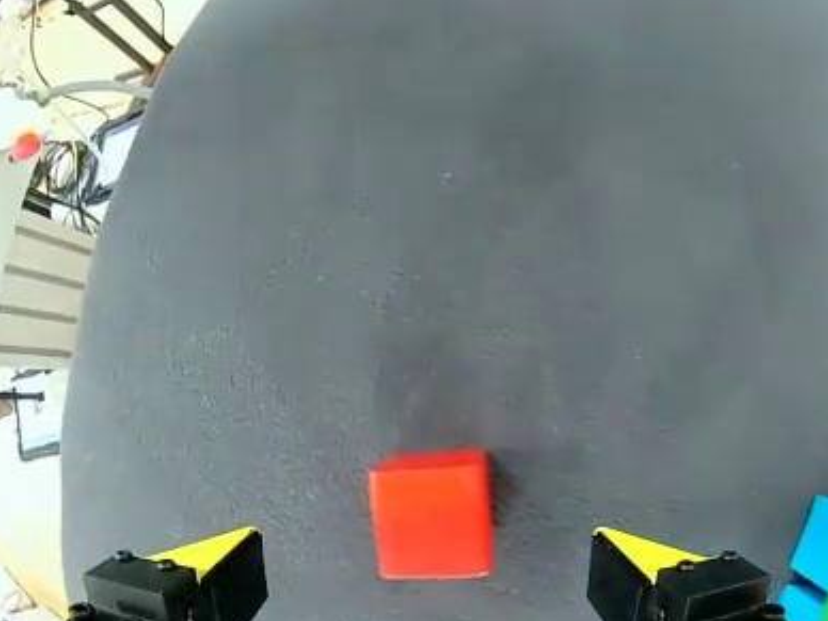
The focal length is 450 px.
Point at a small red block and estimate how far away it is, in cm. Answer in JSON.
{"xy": [432, 498], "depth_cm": 10.6}
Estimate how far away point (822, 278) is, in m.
0.121
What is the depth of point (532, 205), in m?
0.135
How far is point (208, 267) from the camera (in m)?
0.149
